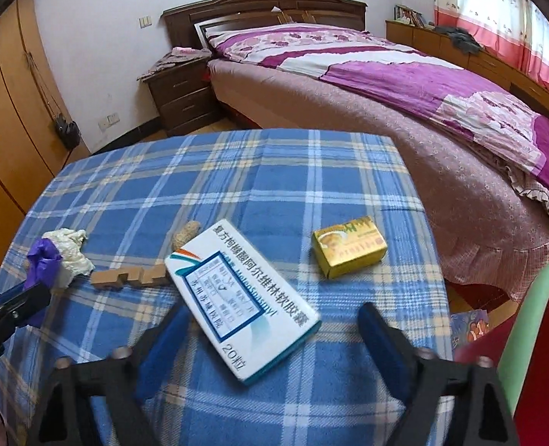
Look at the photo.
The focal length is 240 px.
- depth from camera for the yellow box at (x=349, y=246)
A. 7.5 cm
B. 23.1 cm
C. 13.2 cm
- C.
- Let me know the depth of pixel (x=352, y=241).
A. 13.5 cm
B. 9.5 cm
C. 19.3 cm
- A.
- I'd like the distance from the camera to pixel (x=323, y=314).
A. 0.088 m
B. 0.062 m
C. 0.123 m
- C.
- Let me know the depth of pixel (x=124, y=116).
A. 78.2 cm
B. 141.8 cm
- B.
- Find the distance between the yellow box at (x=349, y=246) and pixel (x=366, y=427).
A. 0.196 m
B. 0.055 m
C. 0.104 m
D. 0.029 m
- C.
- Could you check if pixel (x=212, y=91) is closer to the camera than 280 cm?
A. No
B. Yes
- B.
